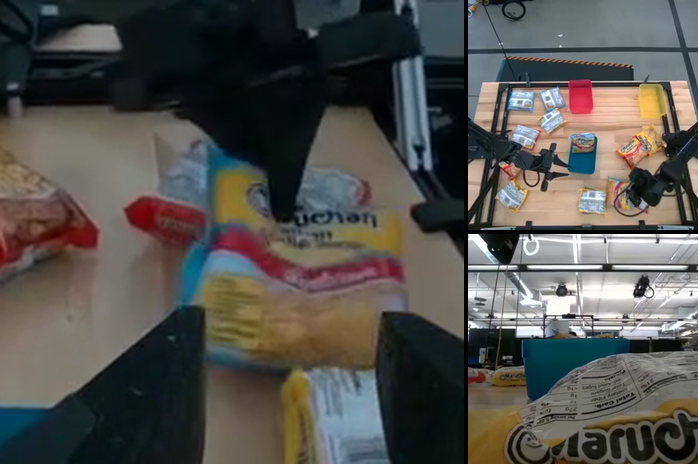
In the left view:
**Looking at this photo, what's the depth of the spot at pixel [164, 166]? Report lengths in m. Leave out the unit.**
0.543

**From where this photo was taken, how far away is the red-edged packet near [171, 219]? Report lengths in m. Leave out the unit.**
0.455

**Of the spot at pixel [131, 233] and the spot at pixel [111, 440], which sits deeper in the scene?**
spot at pixel [131, 233]

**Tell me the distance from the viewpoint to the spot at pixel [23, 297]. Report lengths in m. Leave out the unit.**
0.417

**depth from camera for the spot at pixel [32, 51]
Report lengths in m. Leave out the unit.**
0.616

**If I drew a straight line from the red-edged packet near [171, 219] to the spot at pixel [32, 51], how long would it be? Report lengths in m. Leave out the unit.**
0.257

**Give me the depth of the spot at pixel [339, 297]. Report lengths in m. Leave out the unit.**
0.359

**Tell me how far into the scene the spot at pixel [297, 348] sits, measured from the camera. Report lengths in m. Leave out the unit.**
0.348

